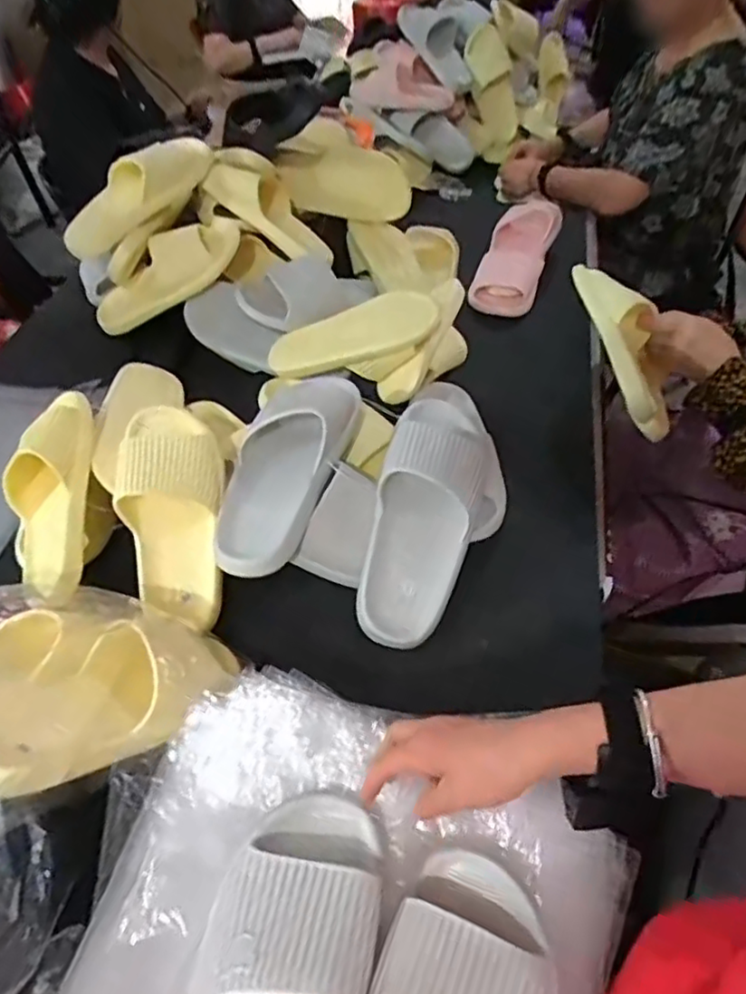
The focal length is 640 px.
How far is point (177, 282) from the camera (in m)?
0.961
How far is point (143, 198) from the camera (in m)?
0.953
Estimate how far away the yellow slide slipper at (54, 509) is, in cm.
69.0
